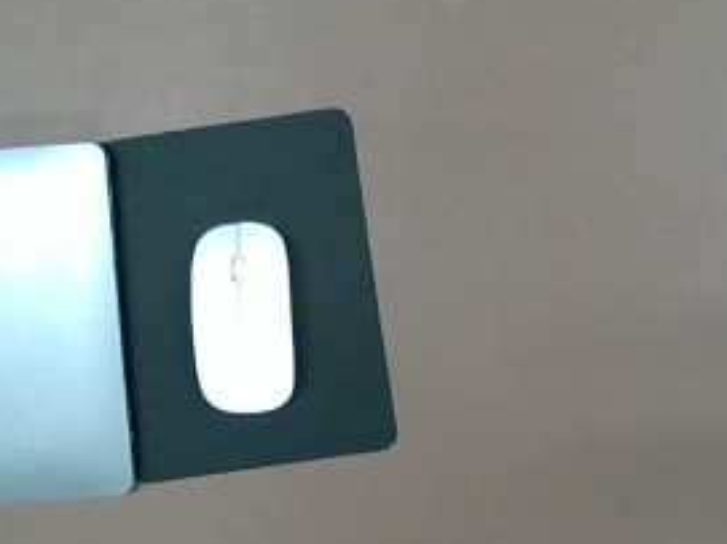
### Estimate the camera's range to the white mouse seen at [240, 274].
Roughly 61.3cm from the viewpoint.

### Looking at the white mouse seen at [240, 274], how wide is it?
Close to 5.7cm.

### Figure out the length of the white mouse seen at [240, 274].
Around 11.3cm long.

